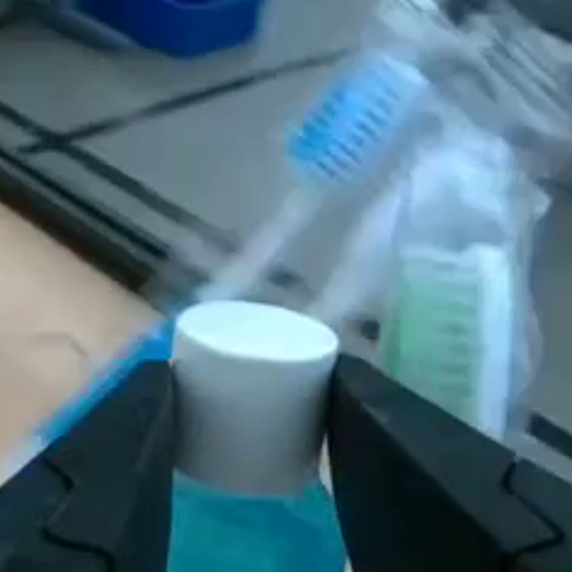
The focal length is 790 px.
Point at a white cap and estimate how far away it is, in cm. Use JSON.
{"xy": [255, 352], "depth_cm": 9.8}
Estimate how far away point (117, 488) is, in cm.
6.8
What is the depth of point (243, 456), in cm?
9.9
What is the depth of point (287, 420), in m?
0.099
